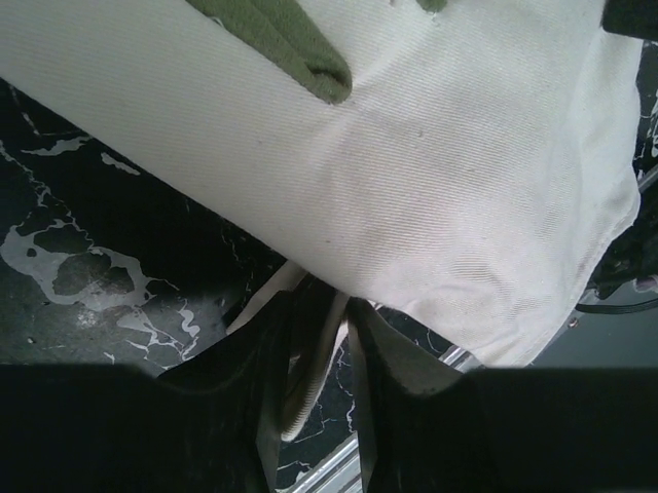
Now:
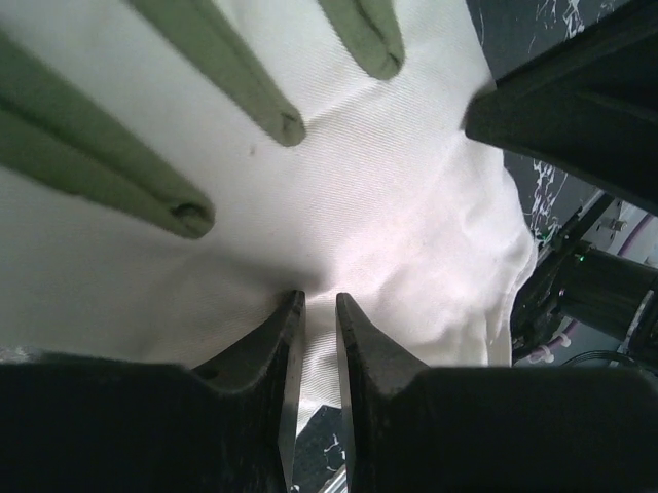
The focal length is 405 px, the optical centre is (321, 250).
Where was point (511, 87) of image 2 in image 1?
moved
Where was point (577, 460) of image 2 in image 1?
on the gripper
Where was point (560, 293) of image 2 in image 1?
out of view
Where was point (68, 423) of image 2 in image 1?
on the gripper
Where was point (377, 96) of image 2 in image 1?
out of view
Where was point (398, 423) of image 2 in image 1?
on the gripper
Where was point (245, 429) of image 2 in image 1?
on the gripper
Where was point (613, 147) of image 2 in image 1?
out of view
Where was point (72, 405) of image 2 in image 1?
on the gripper
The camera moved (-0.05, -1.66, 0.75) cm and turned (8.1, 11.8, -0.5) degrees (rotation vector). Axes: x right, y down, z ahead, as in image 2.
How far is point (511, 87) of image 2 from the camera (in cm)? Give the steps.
In image 1: it moved, so can't triangulate
Estimated depth: about 12.1 cm
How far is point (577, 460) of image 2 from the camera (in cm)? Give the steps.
In image 1: it moves with the camera, so can't triangulate
Estimated depth: about 2.9 cm
